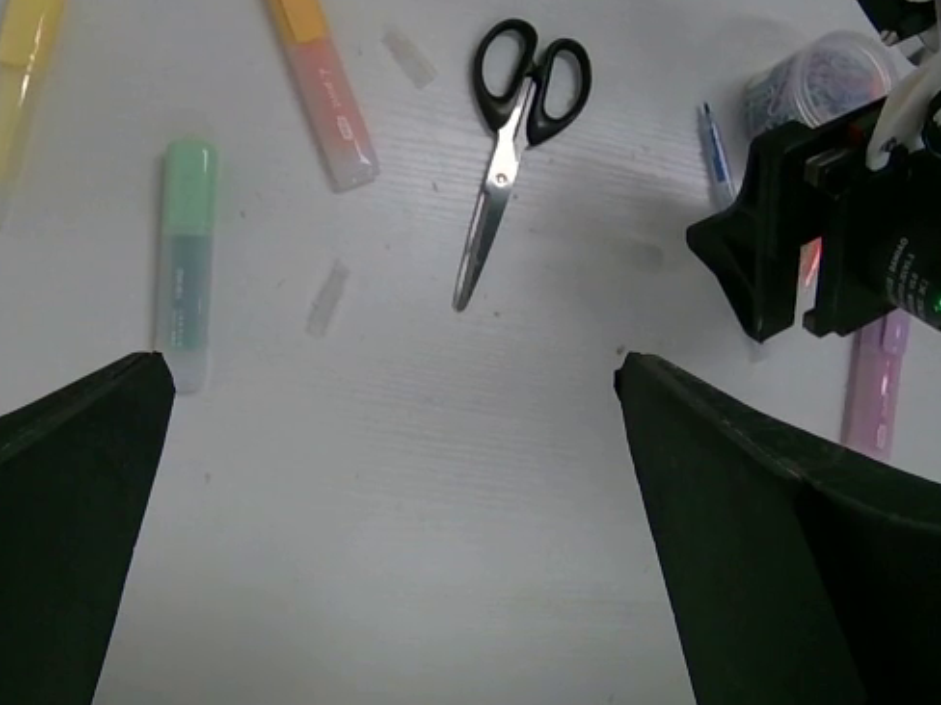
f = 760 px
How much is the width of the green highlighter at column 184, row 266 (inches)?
0.9 in
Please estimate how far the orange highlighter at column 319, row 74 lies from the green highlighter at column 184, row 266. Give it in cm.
11.5 cm
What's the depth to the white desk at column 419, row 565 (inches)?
14.6 in
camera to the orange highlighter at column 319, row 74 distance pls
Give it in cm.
37.3 cm
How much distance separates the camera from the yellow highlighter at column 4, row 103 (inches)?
13.6 in
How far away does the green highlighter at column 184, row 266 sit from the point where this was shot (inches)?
13.8 in
